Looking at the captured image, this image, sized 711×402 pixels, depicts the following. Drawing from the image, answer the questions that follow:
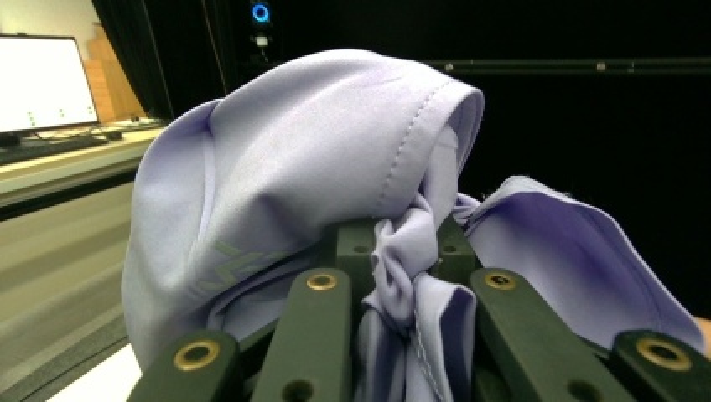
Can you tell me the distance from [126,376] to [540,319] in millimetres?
603

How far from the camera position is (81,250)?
1390mm

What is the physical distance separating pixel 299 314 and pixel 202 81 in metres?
1.670

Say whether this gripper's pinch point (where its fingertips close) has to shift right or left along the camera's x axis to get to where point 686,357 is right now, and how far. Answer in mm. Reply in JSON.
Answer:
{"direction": "right", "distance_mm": 39}

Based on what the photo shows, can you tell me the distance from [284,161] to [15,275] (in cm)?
162.2

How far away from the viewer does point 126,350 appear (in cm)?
54.4

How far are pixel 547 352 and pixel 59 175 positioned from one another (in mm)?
1263

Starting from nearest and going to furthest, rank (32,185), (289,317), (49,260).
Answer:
(289,317) → (32,185) → (49,260)

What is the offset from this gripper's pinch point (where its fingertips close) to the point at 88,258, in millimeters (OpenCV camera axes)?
(-1057, 218, 1299)

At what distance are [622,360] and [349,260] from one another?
0.049m

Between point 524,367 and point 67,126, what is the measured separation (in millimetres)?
2143

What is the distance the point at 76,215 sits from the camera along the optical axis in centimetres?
136.2

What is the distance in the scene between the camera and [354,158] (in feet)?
0.293

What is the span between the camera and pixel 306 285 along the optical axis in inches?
2.74

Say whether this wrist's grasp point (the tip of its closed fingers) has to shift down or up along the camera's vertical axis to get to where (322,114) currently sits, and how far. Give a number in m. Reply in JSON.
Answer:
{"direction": "up", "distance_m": 0.030}

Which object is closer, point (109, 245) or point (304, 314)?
point (304, 314)

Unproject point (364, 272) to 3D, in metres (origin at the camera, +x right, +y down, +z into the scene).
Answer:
(0.002, 0.015, 0.077)

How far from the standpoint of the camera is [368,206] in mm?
91

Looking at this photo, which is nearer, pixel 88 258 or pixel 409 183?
pixel 409 183

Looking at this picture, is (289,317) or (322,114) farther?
(322,114)

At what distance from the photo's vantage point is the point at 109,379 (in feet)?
1.622

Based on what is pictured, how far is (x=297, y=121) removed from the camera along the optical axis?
96mm

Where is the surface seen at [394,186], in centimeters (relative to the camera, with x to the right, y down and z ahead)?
(1.0, -0.4, 8.9)

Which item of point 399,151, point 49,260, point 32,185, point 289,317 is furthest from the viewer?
point 49,260

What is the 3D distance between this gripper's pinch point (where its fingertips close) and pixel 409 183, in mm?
28

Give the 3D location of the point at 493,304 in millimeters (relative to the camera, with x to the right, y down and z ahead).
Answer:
(24, 18, 64)

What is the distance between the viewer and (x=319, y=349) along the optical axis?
55mm
